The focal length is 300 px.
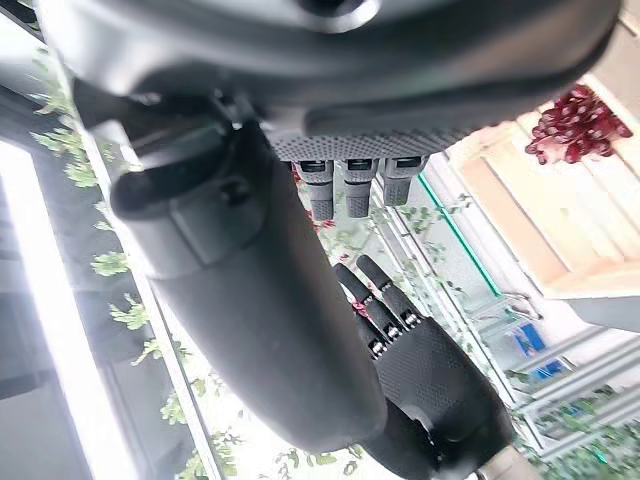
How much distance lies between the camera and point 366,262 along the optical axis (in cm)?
31.1

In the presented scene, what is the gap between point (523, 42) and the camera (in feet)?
0.137

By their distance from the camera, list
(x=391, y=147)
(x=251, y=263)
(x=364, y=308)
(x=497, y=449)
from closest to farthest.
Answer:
1. (x=251, y=263)
2. (x=391, y=147)
3. (x=497, y=449)
4. (x=364, y=308)

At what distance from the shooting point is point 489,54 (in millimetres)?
43

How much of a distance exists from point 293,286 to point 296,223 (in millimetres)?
13

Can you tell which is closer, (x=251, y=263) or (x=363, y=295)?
(x=251, y=263)

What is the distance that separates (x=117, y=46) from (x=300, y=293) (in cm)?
4.9

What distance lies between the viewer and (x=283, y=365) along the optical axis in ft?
0.215

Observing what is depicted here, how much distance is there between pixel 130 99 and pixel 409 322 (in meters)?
0.263

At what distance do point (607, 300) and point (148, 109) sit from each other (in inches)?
33.76

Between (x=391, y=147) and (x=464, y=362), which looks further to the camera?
(x=464, y=362)

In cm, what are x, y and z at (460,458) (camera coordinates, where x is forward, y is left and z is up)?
(20.7, -10.0, -14.6)

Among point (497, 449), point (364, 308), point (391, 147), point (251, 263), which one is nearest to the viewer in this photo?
point (251, 263)

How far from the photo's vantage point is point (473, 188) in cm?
64.3

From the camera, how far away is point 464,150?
1.931 feet

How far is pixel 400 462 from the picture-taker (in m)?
0.193

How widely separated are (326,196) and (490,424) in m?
0.194

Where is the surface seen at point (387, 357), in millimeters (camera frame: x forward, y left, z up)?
(267, -63, -97)

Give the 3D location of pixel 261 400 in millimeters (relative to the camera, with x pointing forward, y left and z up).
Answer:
(70, 13, -35)

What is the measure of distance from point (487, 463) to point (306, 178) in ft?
0.723

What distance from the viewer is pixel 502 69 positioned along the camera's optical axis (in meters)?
0.045

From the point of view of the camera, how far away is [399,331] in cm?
26.9
